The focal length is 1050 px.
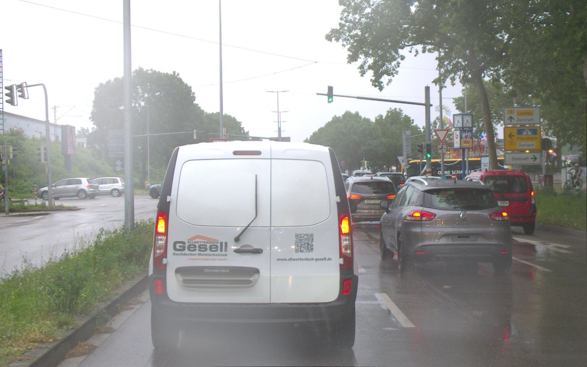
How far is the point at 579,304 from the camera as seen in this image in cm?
4011

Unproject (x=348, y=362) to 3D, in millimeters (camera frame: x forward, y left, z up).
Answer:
(8385, -456, -1450)

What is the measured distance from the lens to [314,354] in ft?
27.3

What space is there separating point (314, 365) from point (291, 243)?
976 mm

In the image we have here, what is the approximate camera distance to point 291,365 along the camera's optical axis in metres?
8.24

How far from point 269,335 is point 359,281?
32.7 inches

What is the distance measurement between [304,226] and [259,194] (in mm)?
439

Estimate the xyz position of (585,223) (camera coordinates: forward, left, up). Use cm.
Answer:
(2729, -765, -112)

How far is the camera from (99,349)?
8.28 metres

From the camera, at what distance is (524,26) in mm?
35383

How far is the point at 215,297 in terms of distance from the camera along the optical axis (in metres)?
8.29

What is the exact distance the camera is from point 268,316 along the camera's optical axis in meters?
8.24

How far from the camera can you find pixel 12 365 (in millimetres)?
7333

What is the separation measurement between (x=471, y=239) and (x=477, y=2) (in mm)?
18332

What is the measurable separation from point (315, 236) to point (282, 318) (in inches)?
27.2

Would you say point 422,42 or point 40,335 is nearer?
point 40,335

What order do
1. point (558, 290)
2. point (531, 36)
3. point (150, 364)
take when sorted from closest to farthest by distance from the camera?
point (150, 364)
point (531, 36)
point (558, 290)

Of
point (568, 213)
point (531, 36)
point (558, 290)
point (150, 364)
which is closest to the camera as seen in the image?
point (150, 364)

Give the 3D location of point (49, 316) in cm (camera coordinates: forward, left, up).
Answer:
(928, 215, -120)

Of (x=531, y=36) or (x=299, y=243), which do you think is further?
(x=531, y=36)

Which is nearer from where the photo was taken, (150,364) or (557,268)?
(150,364)

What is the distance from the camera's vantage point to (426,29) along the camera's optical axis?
141ft

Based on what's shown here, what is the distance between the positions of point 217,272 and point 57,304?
77.6 inches
